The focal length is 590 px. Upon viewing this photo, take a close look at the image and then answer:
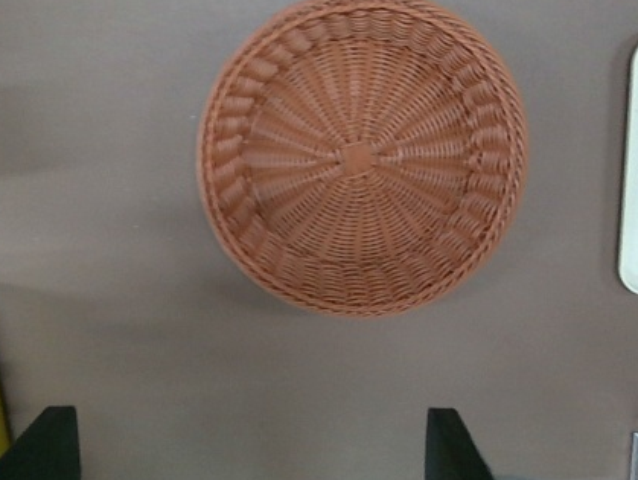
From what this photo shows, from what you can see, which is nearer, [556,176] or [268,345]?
[556,176]

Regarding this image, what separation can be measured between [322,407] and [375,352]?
0.287 feet

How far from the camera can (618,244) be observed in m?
0.608

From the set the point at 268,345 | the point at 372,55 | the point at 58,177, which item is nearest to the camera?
the point at 372,55

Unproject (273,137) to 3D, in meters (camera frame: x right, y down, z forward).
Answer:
(-0.044, -0.097, 0.559)

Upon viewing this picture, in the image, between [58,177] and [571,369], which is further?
[571,369]

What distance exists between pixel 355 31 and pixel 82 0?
253 millimetres

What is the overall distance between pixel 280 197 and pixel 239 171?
0.047m

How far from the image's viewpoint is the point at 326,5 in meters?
0.484

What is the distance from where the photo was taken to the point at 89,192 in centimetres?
58.2

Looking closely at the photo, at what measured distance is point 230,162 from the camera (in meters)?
0.547

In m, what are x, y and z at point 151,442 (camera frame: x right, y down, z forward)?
(-0.190, 0.228, 0.664)

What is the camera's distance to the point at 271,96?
0.548m

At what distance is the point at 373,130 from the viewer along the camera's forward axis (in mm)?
559

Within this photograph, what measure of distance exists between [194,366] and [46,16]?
0.379 m

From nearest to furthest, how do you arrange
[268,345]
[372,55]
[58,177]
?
[372,55], [58,177], [268,345]

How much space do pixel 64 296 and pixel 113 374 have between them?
0.330 ft

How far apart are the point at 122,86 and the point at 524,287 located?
0.451 metres

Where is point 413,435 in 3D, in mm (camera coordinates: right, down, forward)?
(105, 218, 668)

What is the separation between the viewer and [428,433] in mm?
146

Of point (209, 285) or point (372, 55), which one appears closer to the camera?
point (372, 55)

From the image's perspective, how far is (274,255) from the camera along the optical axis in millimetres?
574

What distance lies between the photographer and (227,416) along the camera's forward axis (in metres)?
0.657
